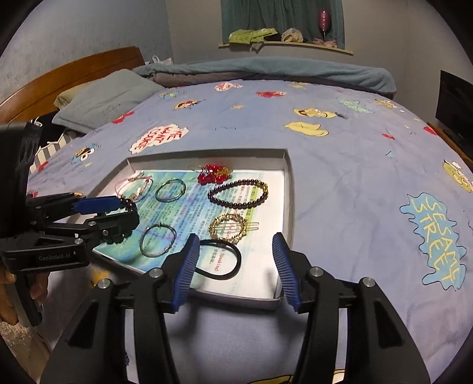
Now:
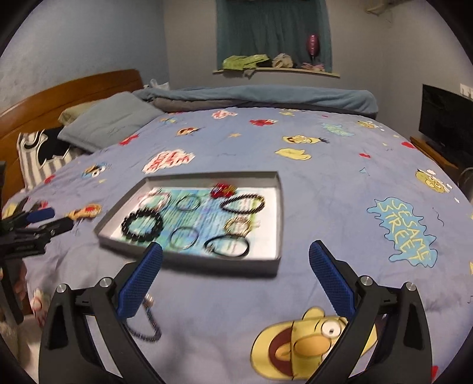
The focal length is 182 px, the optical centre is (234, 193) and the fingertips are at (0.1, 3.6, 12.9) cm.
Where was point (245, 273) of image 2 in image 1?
[232, 307]
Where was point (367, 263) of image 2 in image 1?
[399, 289]
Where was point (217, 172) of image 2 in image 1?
[210, 149]
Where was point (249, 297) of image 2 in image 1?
[235, 342]
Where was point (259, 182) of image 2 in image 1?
[262, 163]
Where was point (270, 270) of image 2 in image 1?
[267, 307]
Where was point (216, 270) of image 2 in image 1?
[193, 298]
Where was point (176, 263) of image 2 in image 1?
[141, 278]
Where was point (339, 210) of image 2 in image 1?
[368, 206]
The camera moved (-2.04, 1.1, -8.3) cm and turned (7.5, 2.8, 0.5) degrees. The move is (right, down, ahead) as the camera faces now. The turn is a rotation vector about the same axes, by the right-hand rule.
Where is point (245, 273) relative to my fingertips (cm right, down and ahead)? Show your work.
Match in image 1: (232, 307)
Lens distortion: too large to triangulate
Estimated depth ≈ 19.5 cm
Right of the camera ≈ 1.3 cm
Down from the camera ≈ 9.2 cm
From the fingertips = (right, down, depth) - fingertips = (1.3, 9.2, 19.5) - (0.1, 3.6, 12.9) = (1.2, 5.6, 6.6) cm
Would closing now pinch that exact spot? no
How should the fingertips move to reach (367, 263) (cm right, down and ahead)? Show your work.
Match in image 1: (399, 289)
Lens distortion: too large to triangulate
Estimated depth ≈ 17.5 cm
Right of the camera ≈ 17.3 cm
Down from the camera ≈ 9.0 cm
From the fingertips = (right, down, depth) - fingertips = (17.3, 9.0, 17.5) - (0.1, 3.6, 12.9) = (17.2, 5.4, 4.6) cm
Would closing now pinch that exact spot? no
